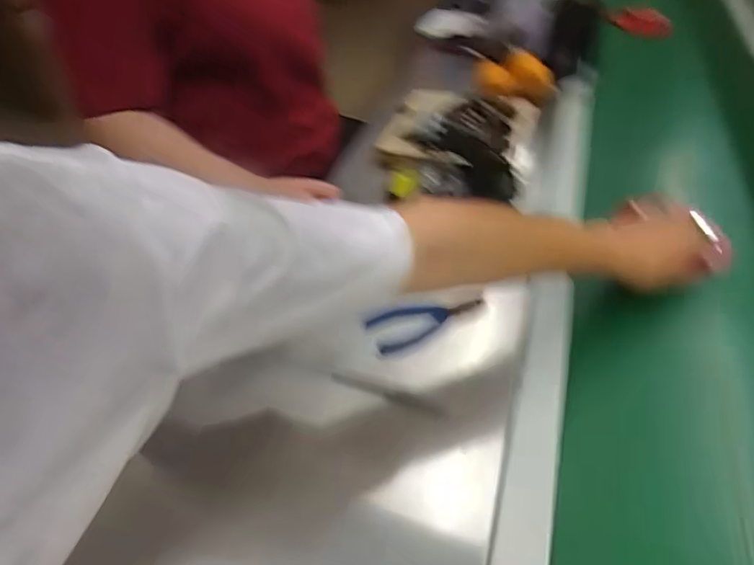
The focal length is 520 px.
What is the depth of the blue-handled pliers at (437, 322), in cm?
53.9
